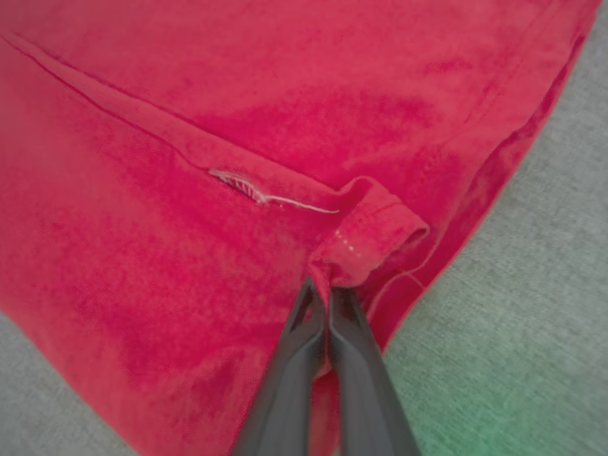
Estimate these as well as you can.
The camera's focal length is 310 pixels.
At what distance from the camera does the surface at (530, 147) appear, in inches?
The surface at (530, 147) sits about 3.9 inches away.
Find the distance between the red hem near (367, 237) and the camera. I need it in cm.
About 8.9 centimeters.
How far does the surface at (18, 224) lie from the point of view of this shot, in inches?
It's 4.8 inches away.
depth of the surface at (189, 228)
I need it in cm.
Somewhere near 11.0 centimeters.
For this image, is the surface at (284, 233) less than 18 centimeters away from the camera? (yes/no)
Yes
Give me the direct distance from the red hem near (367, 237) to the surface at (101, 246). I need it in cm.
My estimate is 9.4 centimeters.
